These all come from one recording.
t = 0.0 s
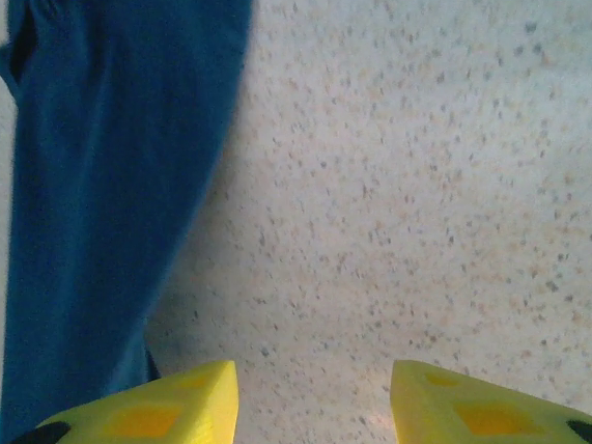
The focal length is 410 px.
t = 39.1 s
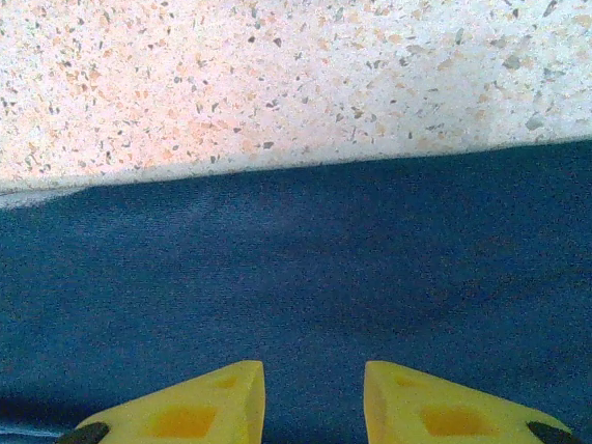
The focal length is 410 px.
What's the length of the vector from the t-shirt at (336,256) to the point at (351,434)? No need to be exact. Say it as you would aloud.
Seventy-two millimetres

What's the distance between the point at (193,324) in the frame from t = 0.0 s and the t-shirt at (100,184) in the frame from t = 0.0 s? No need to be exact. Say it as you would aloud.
One hundred eighteen millimetres

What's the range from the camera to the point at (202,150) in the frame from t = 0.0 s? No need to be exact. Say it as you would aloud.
Two hundred fifty-eight millimetres

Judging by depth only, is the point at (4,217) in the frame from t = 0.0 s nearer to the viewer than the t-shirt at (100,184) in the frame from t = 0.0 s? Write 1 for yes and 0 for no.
0

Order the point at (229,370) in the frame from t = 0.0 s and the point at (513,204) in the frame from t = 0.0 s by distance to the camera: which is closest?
The point at (229,370) in the frame from t = 0.0 s

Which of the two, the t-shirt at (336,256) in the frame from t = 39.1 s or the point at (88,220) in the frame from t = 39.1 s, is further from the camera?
The point at (88,220) in the frame from t = 39.1 s

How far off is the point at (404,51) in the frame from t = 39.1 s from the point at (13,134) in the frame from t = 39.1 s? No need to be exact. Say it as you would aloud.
One hundred fifty-three millimetres

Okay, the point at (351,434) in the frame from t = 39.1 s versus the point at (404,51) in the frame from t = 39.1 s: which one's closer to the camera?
The point at (404,51) in the frame from t = 39.1 s

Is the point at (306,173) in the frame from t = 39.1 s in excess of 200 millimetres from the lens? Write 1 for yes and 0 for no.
0

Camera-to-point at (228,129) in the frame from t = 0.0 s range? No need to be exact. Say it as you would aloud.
Two hundred fifty-five millimetres

